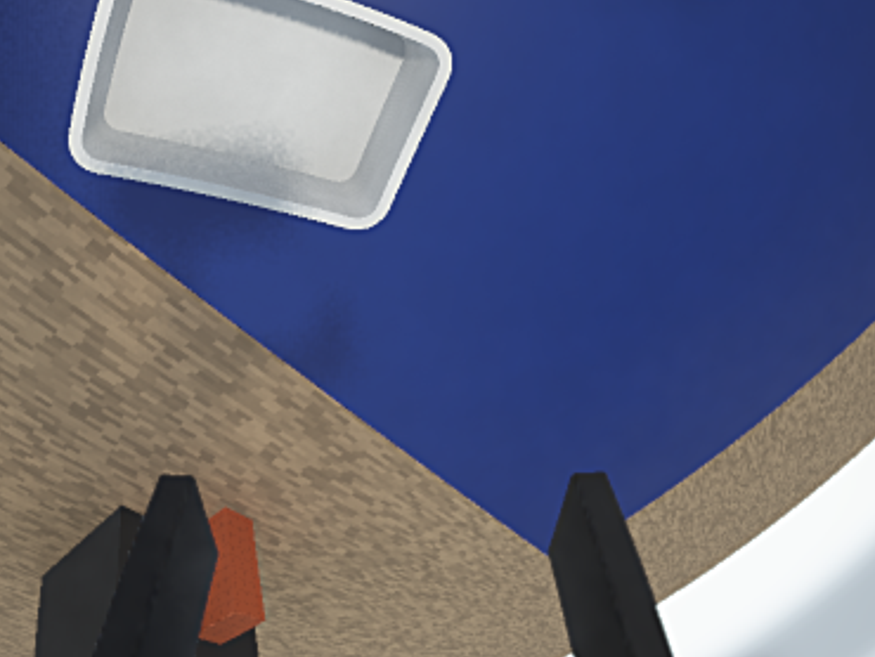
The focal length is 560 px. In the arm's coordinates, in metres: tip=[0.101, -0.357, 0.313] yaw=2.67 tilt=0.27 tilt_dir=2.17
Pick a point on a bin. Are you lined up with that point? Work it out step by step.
Bin: at (251, 88)
Where the gripper would land: (262, 102)
Gap right in the image ≈ -0.006 m
Gap up in the image ≈ 0.010 m
Image right, in the arm's axes = (cos(yaw), sin(yaw)) = (cos(2.67), sin(2.67)) = (-0.891, 0.454)
Image up, in the arm's axes = (-sin(yaw), cos(yaw)) = (-0.454, -0.891)
Move = gap right · image right + gap up · image up = -0.006 · (-0.891, 0.454) + 0.010 · (-0.454, -0.891) = (0.001, -0.012) m
Goal = tip + move = (0.101, -0.357) + (0.001, -0.012) = (0.102, -0.369) m
Length of the move = √(0.001² + (-0.012)²) = 0.012 m
Lined up (within 0.02 m)? 0.012 < 0.02, so yes
